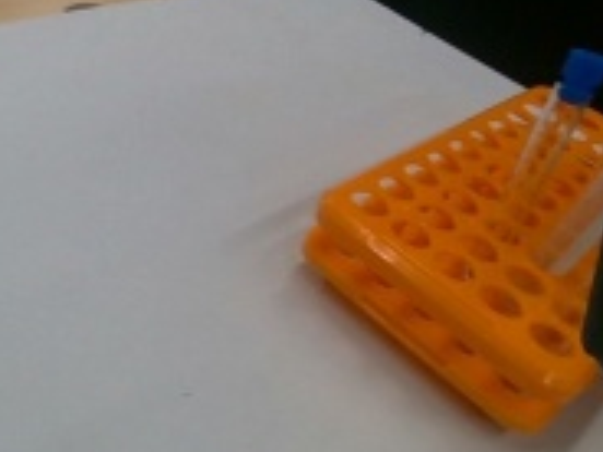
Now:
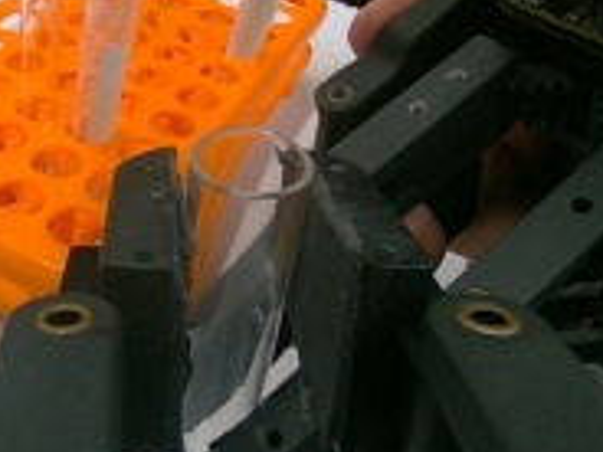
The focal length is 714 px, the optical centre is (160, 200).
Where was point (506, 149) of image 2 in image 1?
out of view
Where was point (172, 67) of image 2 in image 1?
out of view
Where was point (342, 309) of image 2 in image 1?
on the gripper
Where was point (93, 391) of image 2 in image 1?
on the gripper
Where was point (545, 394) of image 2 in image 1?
on the gripper
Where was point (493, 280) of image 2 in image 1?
out of view
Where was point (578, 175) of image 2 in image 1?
out of view
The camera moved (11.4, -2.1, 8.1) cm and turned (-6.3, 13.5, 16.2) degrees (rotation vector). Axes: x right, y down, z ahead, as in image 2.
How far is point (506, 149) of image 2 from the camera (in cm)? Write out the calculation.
Same point in image 1: out of view, so can't triangulate
Depth ≈ 16.5 cm
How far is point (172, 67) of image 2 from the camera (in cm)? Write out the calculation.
Same point in image 1: out of view, so can't triangulate
Depth ≈ 29.8 cm
